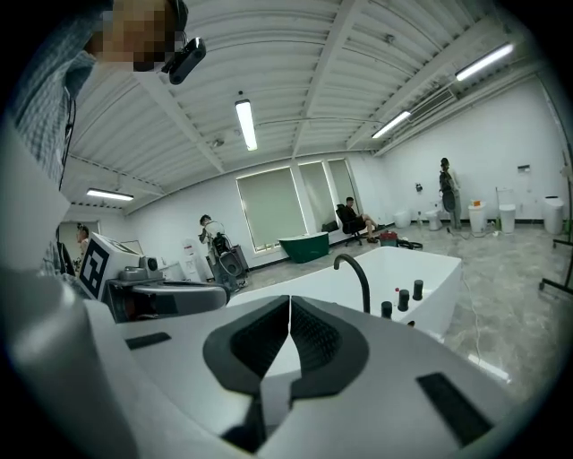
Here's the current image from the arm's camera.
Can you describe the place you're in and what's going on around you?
I'm in a large white room with a ribbed ceiling, strip lights and a grey marbled floor. A white bathtub with black fittings is in front of me, with a dark green tub by the windows and a row of white toilet-like fixtures along the right wall. Several people are around the room, including one seated on a chair near the windows and others standing.

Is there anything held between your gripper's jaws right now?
No, I don't see anything held between the black jaws.

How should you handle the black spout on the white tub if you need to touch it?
I should grip it gently and avoid pulling or twisting hard, since it looks fixed in place and could get scratched or bent.

Distance of pixel column 372, row 144 relative to the faucet seen at column 358, row 272, in feet?
17.0 feet

the depth at pixel column 372, row 144, in feet?
12.2 feet

depth of pixel column 275, row 134
Answer in feet.
8.5 feet

Between pixel column 320, row 142 and pixel column 376, row 220, what's the distance, in feet?
10.0 feet

